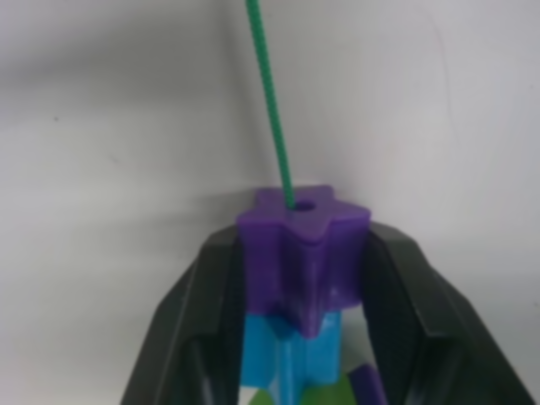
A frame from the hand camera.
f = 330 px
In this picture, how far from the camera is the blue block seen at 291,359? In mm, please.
93

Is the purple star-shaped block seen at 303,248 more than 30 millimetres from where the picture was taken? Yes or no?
Yes.

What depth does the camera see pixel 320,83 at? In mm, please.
85

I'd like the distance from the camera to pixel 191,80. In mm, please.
86

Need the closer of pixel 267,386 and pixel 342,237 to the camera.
pixel 342,237

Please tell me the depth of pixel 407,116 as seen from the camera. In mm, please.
89

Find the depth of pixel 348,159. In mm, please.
94

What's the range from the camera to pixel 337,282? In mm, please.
87

